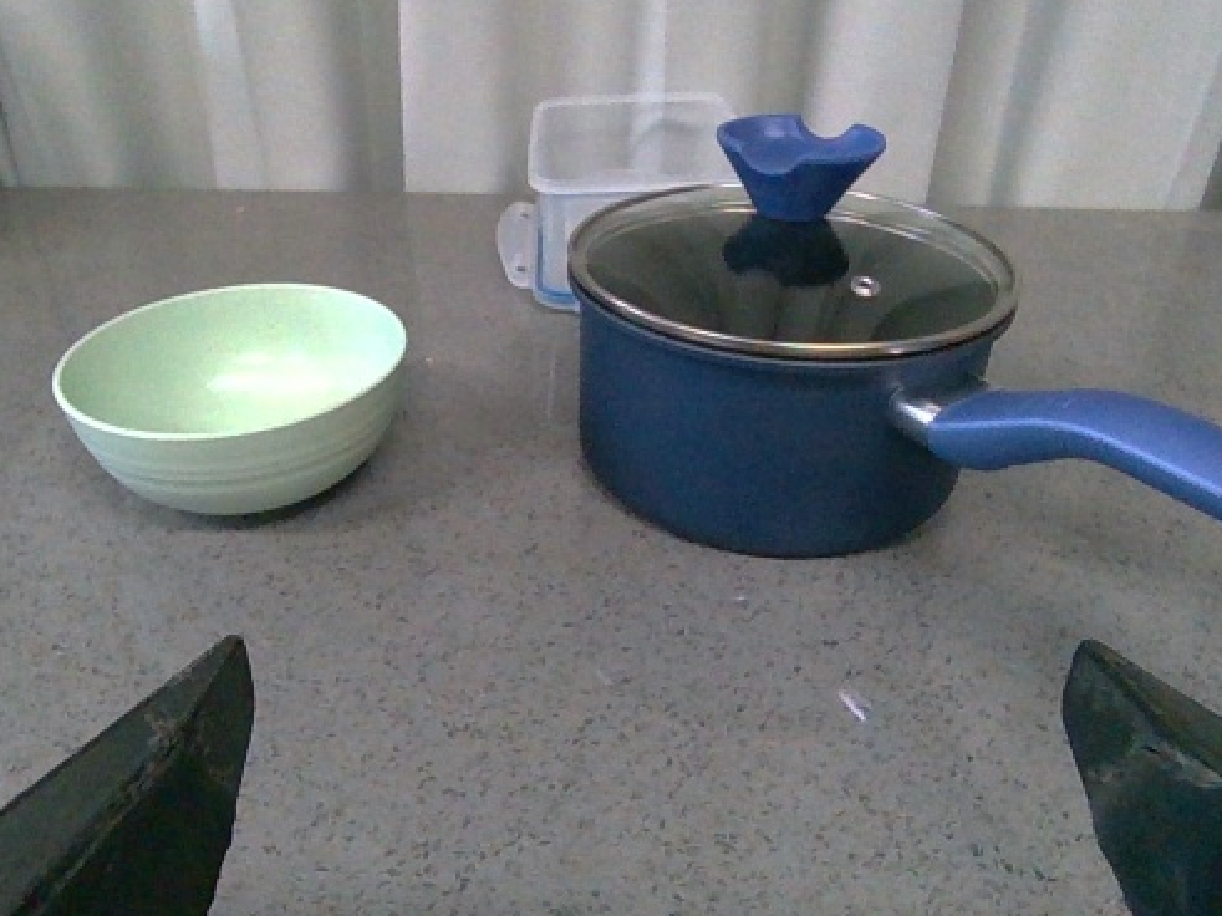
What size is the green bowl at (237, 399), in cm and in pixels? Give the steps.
Physical size ≈ 12.4 cm
Edges: (55, 399), (399, 399)
Size in pixels = 399 − 55 = 344 px
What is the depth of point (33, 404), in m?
0.465
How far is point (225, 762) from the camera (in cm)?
9.2
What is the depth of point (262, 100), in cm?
71.8
